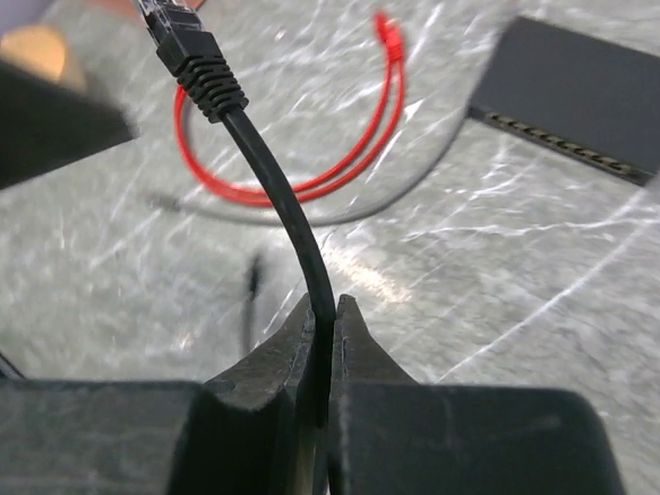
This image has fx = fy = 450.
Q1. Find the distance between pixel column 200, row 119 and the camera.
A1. Pixel column 200, row 119 sits 47.5cm from the camera.

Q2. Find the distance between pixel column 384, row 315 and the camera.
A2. Pixel column 384, row 315 sits 37.0cm from the camera.

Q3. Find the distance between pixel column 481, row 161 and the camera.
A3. Pixel column 481, row 161 sits 38.9cm from the camera.

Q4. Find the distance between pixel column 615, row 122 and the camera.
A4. Pixel column 615, row 122 sits 34.5cm from the camera.

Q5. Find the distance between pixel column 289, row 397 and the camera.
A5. Pixel column 289, row 397 sits 6.8cm from the camera.

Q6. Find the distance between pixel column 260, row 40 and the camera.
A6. Pixel column 260, row 40 sits 48.8cm from the camera.

